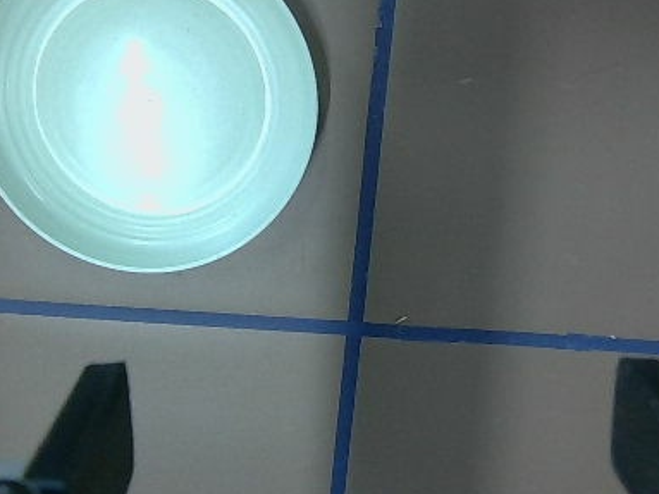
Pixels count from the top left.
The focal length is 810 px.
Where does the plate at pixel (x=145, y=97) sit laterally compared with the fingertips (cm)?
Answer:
It comes to 11.7 centimetres left.
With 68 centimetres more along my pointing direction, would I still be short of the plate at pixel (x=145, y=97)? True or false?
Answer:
false
